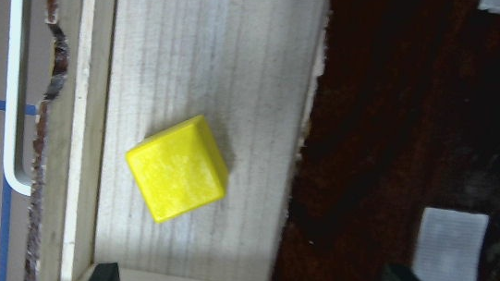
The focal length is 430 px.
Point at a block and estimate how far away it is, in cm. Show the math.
Location: (178, 167)
Endpoints: (162, 131), (195, 207)
Size in the image = sqrt((195 - 162)^2 + (207 - 131)^2) = 83 px
True size: about 5.1 cm
Distance from the camera = focal length * true size / size in the image = 430 * 5.1 / 83 = 26.4 cm
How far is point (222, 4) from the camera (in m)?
0.287
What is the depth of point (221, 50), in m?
0.292
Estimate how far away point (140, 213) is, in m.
0.319
